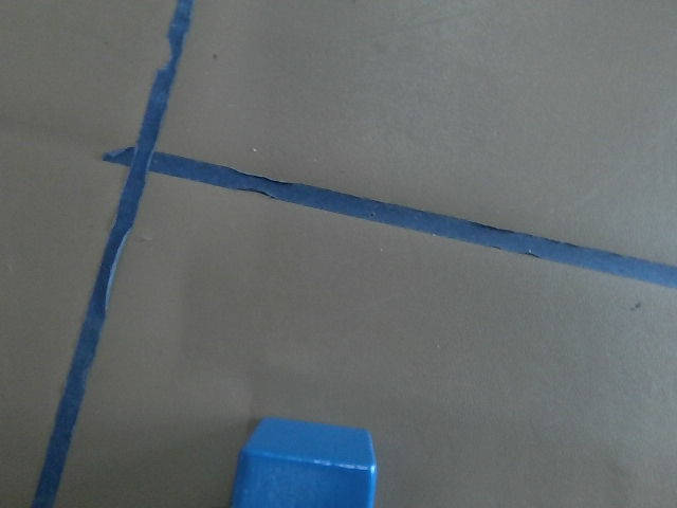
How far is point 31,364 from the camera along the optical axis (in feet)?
0.735

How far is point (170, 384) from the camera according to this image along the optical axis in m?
0.223

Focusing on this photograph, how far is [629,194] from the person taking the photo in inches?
9.17

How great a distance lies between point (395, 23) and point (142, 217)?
154 millimetres

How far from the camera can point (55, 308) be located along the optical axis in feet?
0.743

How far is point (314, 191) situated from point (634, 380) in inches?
6.77

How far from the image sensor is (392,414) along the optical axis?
0.222 meters

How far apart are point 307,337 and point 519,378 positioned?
10.0 cm

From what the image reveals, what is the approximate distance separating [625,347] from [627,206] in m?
0.066

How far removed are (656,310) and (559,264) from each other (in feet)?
0.164

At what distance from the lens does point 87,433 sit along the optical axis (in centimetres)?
22.1

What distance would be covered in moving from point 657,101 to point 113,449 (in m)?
0.304

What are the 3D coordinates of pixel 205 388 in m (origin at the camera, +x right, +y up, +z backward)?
(-0.061, -0.062, -0.223)

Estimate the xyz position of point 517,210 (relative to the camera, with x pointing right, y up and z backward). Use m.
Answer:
(0.084, 0.020, -0.232)

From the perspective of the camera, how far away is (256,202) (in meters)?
0.231

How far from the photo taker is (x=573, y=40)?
0.784 feet

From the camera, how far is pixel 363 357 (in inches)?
8.84

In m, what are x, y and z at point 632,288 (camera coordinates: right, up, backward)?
(0.137, -0.017, -0.229)
